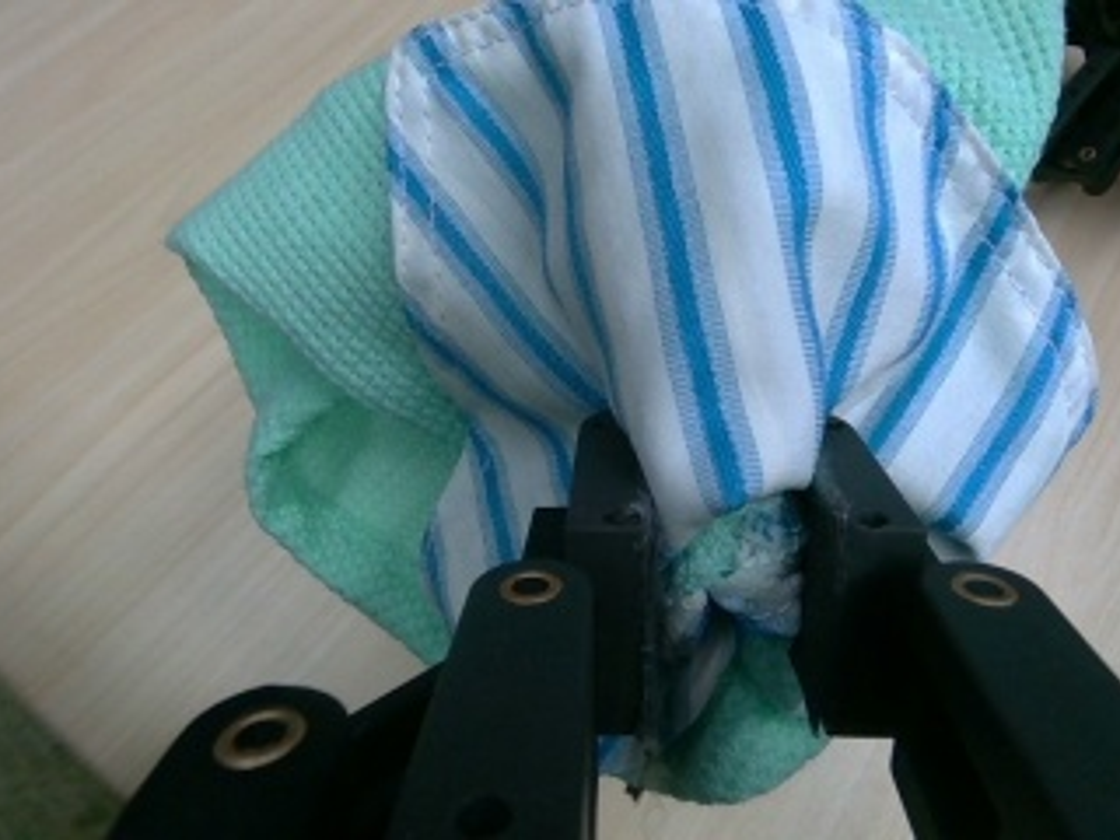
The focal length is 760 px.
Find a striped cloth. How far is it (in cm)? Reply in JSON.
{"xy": [722, 253], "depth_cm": 8.5}
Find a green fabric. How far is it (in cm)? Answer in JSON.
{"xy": [281, 243], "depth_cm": 10.6}
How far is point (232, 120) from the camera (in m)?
0.305
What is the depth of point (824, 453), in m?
0.091
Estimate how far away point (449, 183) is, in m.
0.101
